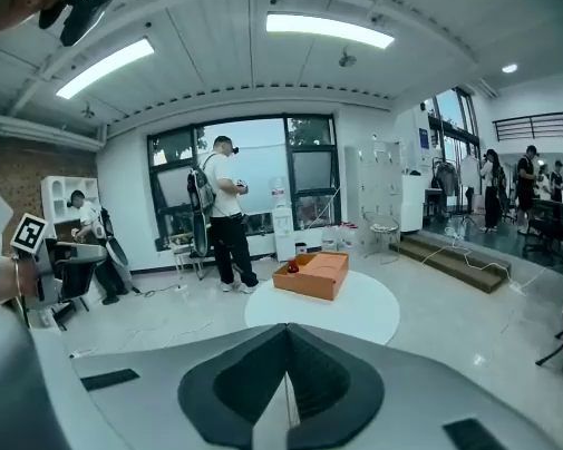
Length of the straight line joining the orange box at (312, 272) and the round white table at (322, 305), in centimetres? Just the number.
12.5

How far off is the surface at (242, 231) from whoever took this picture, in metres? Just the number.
1.807

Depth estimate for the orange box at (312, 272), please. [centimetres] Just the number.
57.6

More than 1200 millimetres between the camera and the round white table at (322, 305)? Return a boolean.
False

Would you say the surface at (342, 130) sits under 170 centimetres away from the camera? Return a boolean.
False

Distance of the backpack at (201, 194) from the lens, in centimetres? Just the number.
156.2

